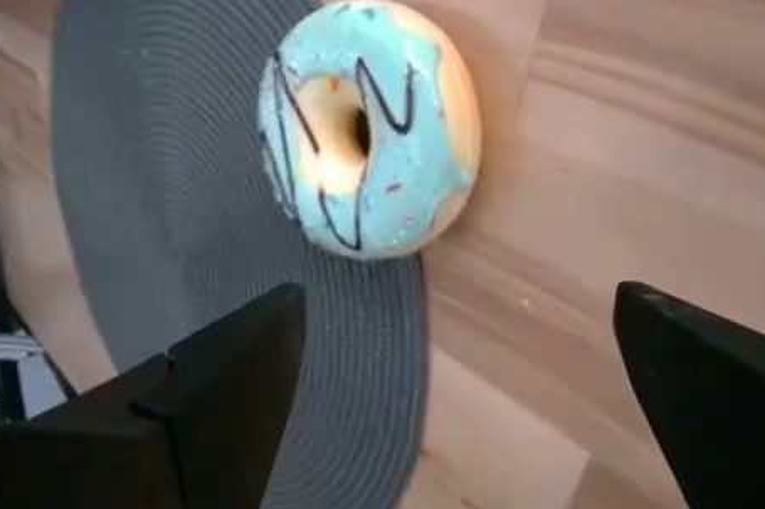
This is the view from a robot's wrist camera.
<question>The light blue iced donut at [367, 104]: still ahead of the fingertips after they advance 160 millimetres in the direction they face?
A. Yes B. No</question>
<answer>B.</answer>
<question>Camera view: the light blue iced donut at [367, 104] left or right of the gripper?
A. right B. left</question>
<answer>B.</answer>
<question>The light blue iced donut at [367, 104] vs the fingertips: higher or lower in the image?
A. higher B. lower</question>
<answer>A.</answer>
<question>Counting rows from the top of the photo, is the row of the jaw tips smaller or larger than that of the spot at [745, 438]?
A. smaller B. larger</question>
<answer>A.</answer>
